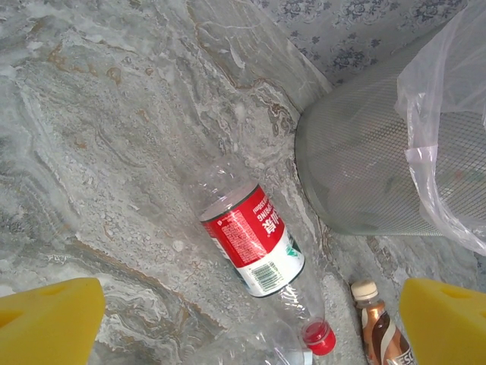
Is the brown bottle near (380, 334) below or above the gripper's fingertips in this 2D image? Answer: below
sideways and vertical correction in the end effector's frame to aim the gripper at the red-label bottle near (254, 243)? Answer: 4 mm right, then 90 mm down
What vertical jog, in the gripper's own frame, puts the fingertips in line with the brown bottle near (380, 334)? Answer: 266 mm down
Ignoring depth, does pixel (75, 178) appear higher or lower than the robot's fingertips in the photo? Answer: higher
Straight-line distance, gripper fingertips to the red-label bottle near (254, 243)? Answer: 171 mm
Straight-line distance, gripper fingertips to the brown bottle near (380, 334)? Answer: 367 mm
